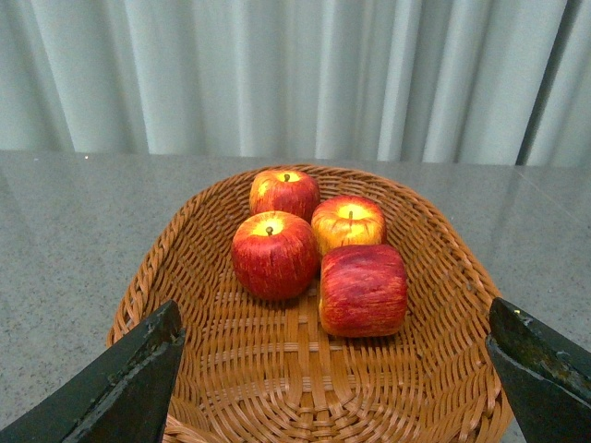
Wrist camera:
The approach depth from the fingertips to the apples is about 15 cm.
To center on the apples, the arm must translate left.
